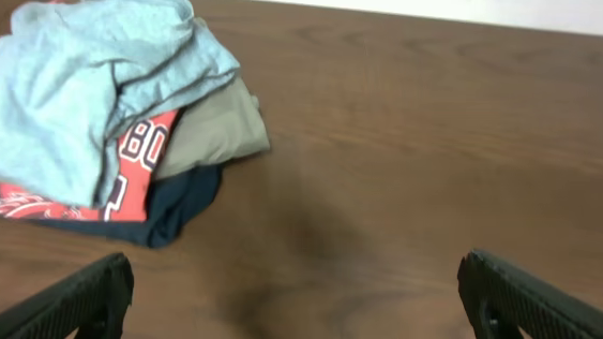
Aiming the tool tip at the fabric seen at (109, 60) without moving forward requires 161mm to the left and 7mm up.
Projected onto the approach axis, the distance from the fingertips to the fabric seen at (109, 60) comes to 229mm.
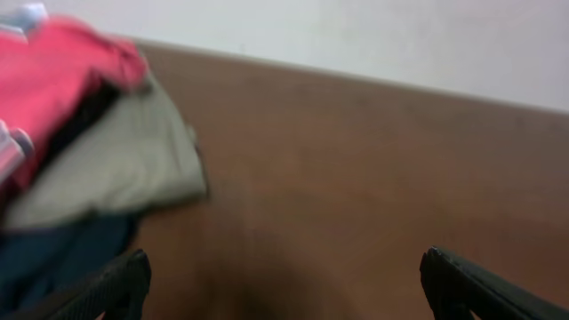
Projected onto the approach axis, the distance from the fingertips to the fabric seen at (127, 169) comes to 122mm.
